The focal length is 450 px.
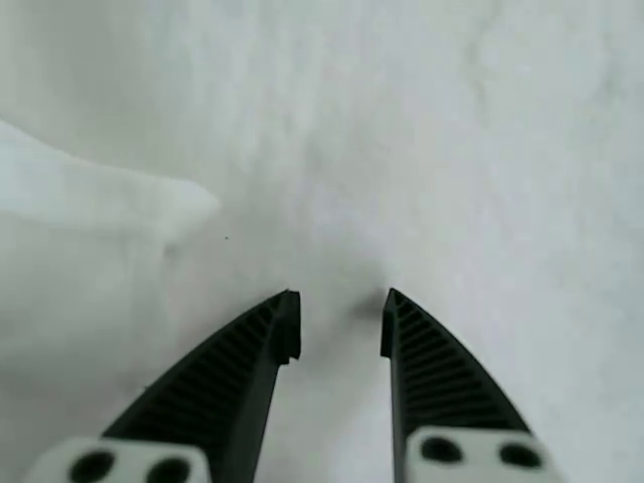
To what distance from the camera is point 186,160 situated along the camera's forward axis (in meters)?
0.13

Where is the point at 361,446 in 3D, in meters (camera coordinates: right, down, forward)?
(0.012, 0.061, 0.136)

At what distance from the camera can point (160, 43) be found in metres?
0.13

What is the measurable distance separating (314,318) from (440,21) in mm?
89

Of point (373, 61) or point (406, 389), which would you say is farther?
point (373, 61)

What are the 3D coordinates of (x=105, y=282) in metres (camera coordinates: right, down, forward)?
(-0.067, 0.012, 0.140)

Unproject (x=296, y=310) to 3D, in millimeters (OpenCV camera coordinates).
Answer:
(-7, 18, 123)

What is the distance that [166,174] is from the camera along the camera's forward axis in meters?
0.14

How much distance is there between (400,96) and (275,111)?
0.04 meters

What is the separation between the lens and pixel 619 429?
127mm

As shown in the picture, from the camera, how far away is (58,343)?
0.476 feet

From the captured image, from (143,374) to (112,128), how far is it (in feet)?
0.25

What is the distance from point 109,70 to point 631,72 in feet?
0.47

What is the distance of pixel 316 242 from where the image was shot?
5.20 inches

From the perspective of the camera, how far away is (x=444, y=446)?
0.253 ft

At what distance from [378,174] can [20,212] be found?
0.11 meters

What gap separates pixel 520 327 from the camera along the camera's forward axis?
128mm

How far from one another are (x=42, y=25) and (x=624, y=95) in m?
0.16

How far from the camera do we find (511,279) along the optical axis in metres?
0.13

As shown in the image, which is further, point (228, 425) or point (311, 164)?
point (311, 164)

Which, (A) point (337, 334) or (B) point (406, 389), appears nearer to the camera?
(B) point (406, 389)
